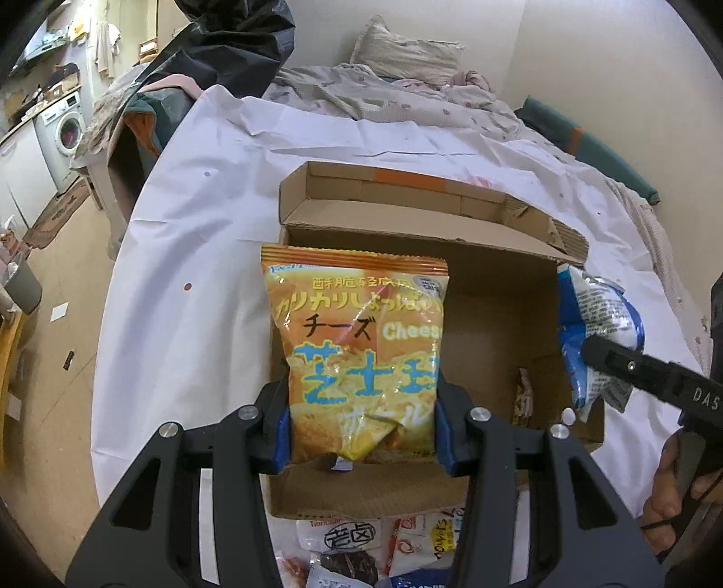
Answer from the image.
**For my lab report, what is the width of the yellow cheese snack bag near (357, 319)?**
2.0 inches

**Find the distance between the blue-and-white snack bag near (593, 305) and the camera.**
5.1 inches

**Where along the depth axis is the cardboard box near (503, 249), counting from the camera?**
7.8 inches

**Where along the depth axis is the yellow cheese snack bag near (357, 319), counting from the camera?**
3.7 inches

